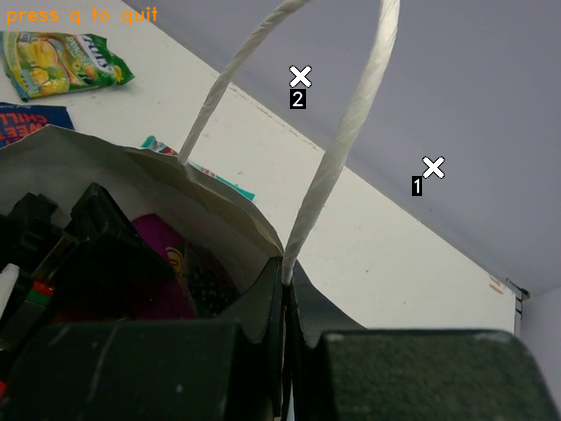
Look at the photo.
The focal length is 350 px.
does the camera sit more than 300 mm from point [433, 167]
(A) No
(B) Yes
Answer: (B)
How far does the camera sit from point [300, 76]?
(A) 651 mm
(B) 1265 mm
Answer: (A)
